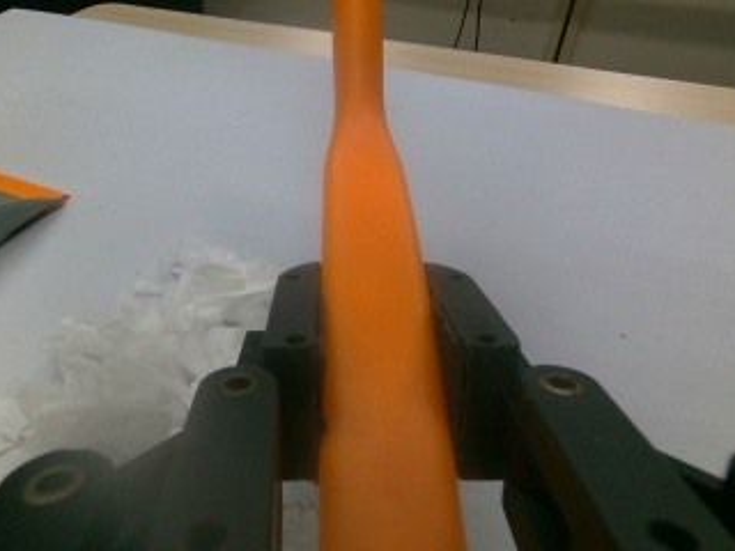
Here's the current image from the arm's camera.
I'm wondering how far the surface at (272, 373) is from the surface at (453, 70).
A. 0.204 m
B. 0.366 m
B.

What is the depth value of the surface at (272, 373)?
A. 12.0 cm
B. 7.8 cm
B.

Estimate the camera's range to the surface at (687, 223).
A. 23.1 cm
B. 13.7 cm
A.

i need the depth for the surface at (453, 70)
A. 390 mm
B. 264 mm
A.

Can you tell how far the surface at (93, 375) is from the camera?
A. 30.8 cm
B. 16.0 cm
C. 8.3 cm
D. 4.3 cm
B.

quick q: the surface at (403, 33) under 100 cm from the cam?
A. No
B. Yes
A.

